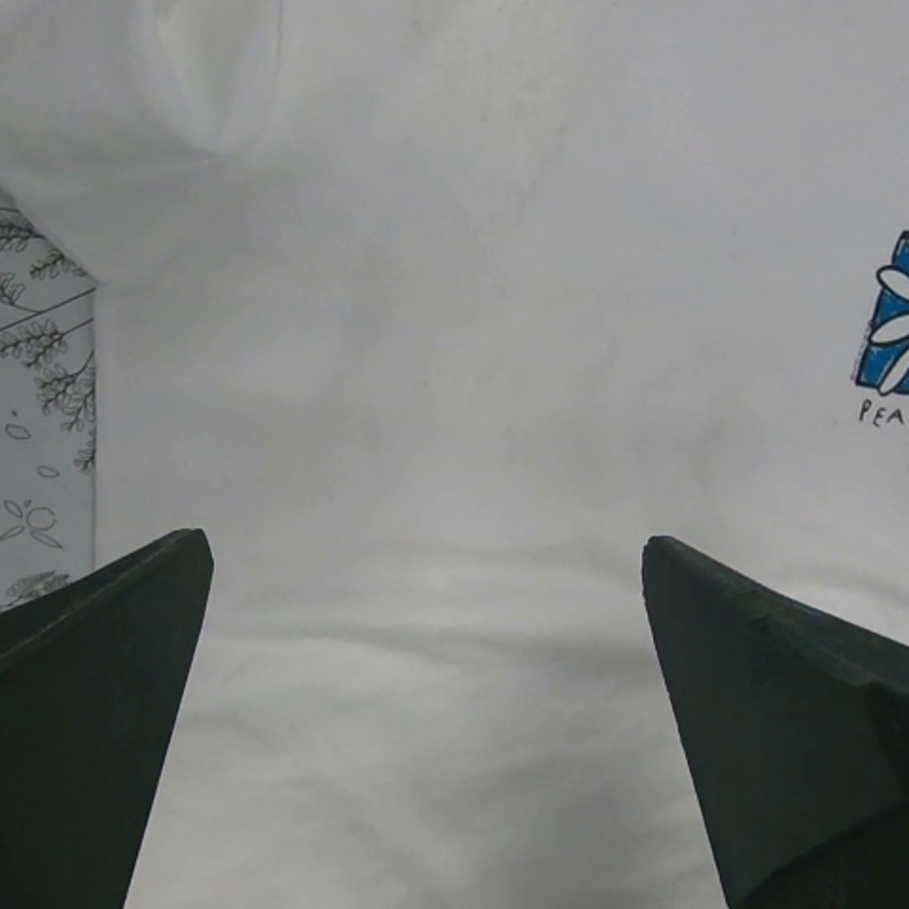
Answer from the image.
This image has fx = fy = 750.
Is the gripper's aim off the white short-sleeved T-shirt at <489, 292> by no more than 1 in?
No.
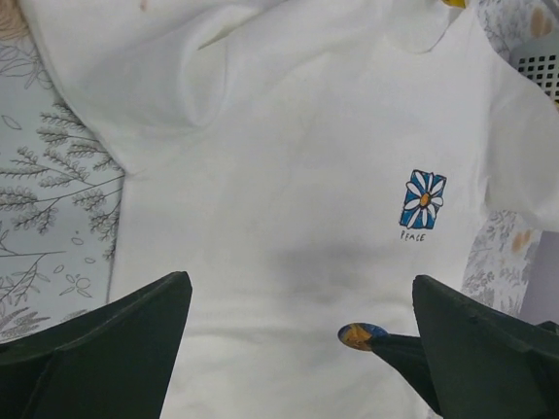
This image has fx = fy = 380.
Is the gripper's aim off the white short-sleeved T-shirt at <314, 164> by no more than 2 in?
No.
